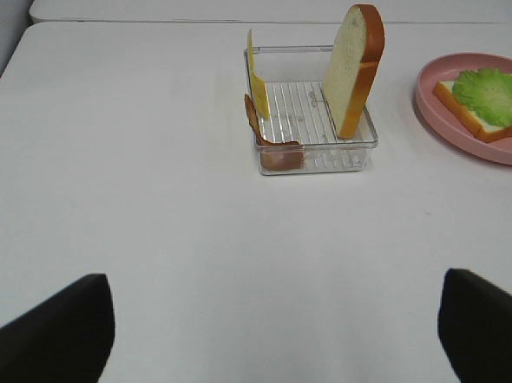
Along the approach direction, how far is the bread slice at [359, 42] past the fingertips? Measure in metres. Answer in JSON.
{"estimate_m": 0.380}
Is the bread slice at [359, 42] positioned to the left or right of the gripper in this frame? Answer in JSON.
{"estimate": "right"}
